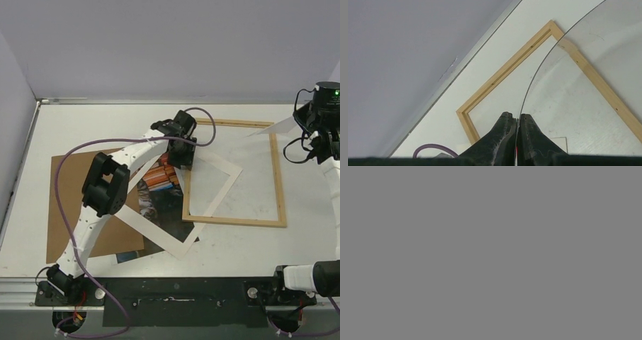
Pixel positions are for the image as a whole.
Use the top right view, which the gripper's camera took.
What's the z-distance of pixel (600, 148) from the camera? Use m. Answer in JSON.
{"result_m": 0.419}

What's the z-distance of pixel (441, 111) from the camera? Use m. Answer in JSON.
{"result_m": 0.692}

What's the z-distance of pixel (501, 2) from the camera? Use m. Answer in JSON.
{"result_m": 0.590}

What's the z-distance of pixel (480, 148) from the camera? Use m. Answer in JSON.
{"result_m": 0.087}

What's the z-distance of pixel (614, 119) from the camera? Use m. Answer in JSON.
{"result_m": 0.413}

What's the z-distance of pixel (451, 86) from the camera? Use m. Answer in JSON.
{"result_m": 0.684}

